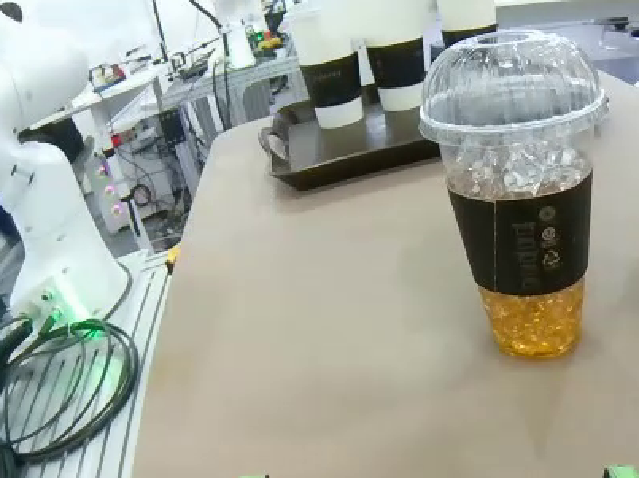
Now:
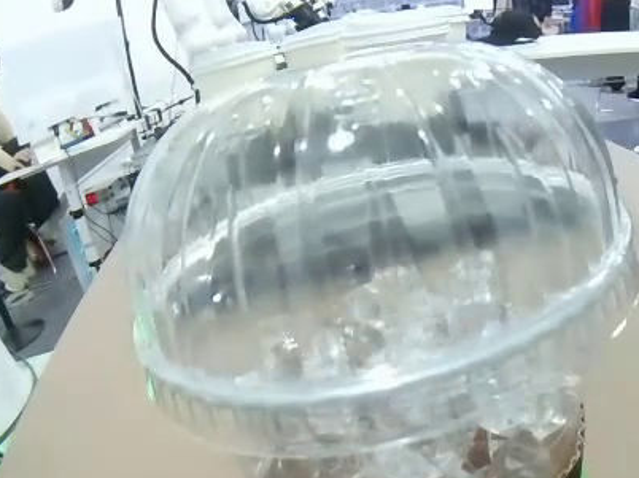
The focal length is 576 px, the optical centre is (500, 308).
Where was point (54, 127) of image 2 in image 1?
[89, 73]
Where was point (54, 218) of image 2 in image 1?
[80, 160]
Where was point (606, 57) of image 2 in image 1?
[611, 1]
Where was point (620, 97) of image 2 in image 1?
[624, 36]
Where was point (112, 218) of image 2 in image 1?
[136, 157]
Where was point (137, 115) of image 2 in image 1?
[163, 58]
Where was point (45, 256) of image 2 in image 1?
hidden
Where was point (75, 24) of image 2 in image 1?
out of view
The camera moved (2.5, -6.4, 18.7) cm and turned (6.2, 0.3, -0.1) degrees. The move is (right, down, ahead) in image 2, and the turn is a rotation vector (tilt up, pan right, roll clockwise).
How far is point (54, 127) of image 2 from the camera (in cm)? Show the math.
Same point in image 1: (89, 73)
Lens distortion: too large to triangulate
Depth by eye ≈ 158.5 cm
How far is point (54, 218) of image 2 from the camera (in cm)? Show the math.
Same point in image 1: (80, 160)
Lens distortion: too large to triangulate
Depth by eye ≈ 223.1 cm
